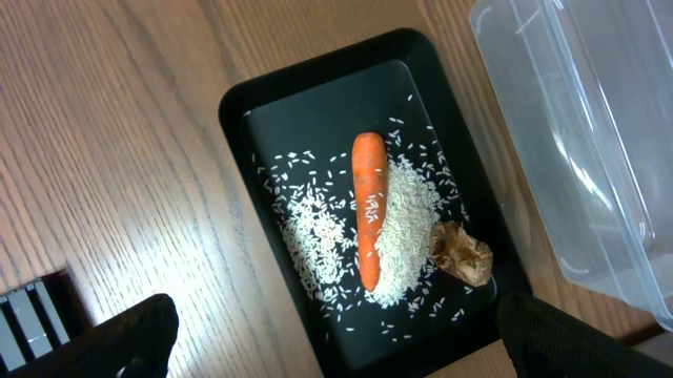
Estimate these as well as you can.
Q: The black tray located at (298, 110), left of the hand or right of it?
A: left
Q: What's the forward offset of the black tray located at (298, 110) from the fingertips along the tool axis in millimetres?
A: about 237 millimeters
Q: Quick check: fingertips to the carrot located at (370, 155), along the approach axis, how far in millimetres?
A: about 202 millimeters
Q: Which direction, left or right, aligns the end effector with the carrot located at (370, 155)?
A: right
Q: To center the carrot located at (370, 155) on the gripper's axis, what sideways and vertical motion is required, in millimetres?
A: right by 27 millimeters; down by 30 millimeters
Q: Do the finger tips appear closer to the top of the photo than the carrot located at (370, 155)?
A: no
